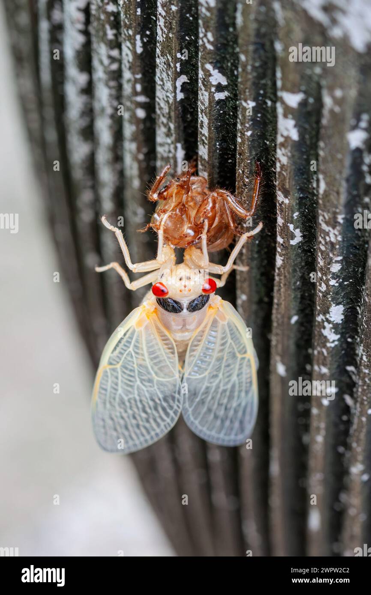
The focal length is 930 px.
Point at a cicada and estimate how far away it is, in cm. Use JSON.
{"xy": [176, 354], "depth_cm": 14.4}
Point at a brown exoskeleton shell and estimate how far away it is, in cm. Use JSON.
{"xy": [197, 210], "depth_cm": 13.1}
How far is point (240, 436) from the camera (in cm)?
14.5
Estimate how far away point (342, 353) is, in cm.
12.6
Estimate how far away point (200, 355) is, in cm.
14.4
